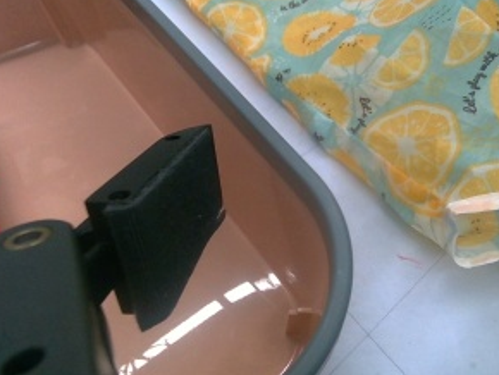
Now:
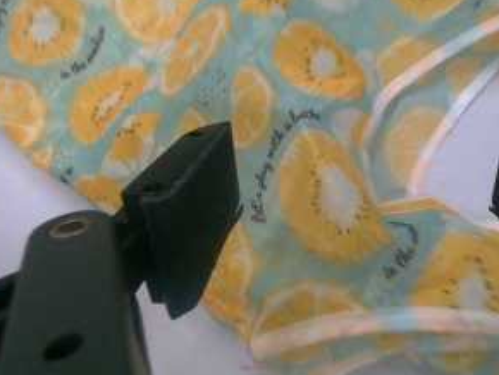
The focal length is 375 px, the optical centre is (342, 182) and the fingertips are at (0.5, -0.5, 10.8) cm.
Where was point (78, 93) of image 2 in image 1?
[290, 23]
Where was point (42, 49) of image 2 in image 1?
out of view
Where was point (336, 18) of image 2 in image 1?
out of view
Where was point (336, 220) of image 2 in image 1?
out of view
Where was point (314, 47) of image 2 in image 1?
out of view
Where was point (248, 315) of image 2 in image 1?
[438, 191]
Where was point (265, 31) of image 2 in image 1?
out of view
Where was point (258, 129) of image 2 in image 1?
[473, 51]
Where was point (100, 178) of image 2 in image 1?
[318, 76]
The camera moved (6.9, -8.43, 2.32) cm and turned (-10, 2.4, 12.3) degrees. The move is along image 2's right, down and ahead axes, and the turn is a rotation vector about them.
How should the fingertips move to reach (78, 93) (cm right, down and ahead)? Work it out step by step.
In image 1: (290, 23)
Lens distortion: small
Corrected for the turn = (290, 23) rotated by (10, -2.4, -12.3) degrees = (225, -44)
Shift in x = 225 - 78 = 147 px
Pixels from centre = 225 - 342 = -117 px
Depth = (focal length * move right - pixels from centre * move ahead) / shift = (375 * 6.9 - (-117) * 2.32) / 147 = (2587.5 - (-271.44)) / 147 = 2858.94 / 147 = 19.4 cm
Right of the camera ~ -13.8 cm
Down from the camera ~ -4.7 cm
From the fingertips = (right, down, depth) - fingertips = (-13.8, -4.7, 19.4) - (0.5, -0.5, 10.8) = (-14.3, -4.2, 8.6) cm
If I closed now, would that point be between the fingertips? no
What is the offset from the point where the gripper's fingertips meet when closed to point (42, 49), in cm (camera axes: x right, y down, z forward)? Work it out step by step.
In image 1: out of view, so can't triangulate
Estimated depth ~ 19.2 cm
Right of the camera ~ -15.6 cm
Down from the camera ~ -6.9 cm
From the fingertips = (right, down, depth) - fingertips = (-15.6, -6.9, 19.2) - (0.5, -0.5, 10.8) = (-16.1, -6.4, 8.4) cm
If I closed now, would that point be between the fingertips? no
